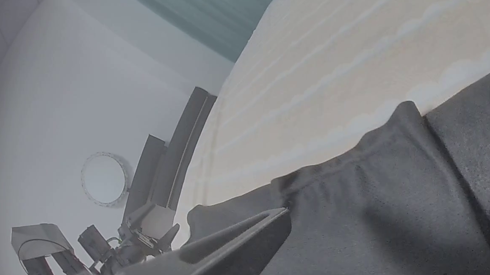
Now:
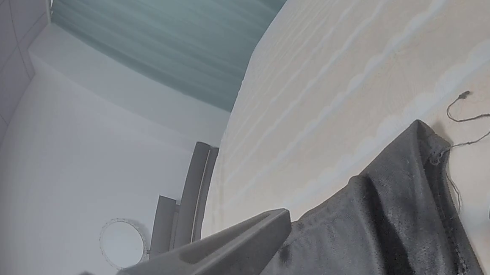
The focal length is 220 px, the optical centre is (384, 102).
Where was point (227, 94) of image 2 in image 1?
[234, 44]
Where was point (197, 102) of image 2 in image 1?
[203, 47]
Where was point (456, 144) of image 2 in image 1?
out of view
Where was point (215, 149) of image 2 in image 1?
[213, 97]
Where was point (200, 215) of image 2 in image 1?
[187, 158]
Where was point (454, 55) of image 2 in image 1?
out of view
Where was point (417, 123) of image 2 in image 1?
out of view
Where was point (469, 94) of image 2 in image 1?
out of view
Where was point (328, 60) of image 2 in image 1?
[372, 5]
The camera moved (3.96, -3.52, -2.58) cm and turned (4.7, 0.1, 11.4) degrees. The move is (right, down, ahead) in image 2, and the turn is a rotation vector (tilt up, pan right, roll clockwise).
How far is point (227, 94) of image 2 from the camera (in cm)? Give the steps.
Same point in image 1: (234, 44)
Lens distortion: too large to triangulate
Depth ≈ 201.4 cm
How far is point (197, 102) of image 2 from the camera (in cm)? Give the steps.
Same point in image 1: (203, 47)
Lens distortion: too large to triangulate
Depth ≈ 195.2 cm
